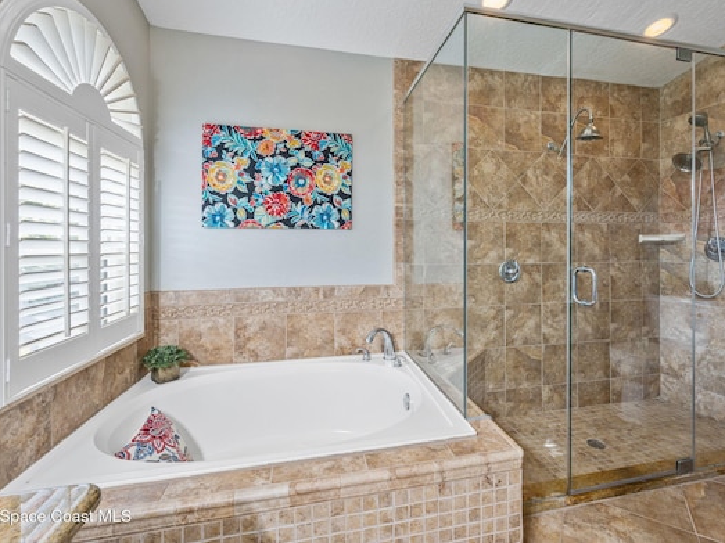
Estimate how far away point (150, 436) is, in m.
1.457
